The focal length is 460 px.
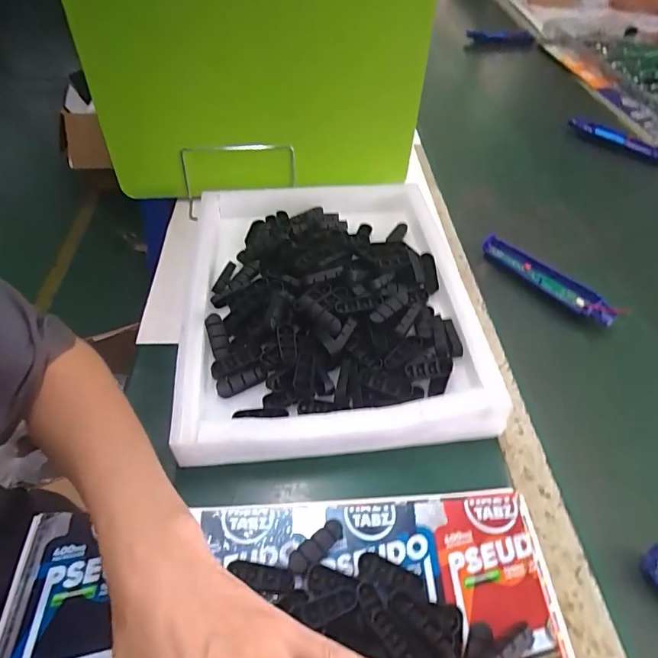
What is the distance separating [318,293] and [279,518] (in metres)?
0.218

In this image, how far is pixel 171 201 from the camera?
66.4cm

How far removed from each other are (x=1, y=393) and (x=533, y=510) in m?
0.412

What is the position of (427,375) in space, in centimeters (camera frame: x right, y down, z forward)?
(9.1, 4.3, 42.0)

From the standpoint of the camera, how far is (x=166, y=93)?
1.578 feet

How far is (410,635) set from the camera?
289mm

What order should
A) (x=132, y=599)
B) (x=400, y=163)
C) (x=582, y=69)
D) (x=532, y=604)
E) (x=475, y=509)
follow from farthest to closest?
(x=582, y=69)
(x=400, y=163)
(x=475, y=509)
(x=532, y=604)
(x=132, y=599)

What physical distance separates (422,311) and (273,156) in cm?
34.7

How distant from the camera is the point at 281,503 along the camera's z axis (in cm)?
37.5

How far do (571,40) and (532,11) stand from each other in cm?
53.5

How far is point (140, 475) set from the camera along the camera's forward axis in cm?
31.0

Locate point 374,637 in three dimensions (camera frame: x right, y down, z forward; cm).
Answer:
(2.9, 19.5, 29.0)

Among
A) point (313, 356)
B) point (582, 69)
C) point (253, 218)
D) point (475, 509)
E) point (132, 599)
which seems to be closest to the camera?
point (132, 599)

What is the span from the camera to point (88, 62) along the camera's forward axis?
0.488m

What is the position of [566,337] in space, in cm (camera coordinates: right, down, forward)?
(27.6, 0.9, 53.3)

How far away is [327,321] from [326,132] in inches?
10.94

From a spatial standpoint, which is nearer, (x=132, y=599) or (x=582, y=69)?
(x=132, y=599)

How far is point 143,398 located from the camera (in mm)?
442

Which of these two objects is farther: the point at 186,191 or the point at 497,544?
the point at 186,191

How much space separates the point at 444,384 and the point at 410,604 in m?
0.183

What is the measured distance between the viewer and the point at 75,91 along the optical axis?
1913mm

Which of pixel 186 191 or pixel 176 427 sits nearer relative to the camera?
pixel 176 427

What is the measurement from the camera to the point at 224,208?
2.020 feet
